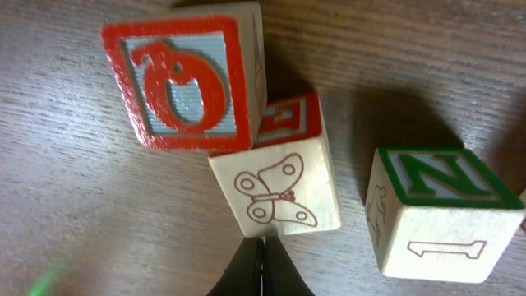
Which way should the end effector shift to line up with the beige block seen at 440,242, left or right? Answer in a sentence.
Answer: Measured against the claw, the beige block seen at 440,242 lies right.
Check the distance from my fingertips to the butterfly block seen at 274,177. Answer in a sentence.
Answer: The distance from the fingertips to the butterfly block seen at 274,177 is 3.9 centimetres.
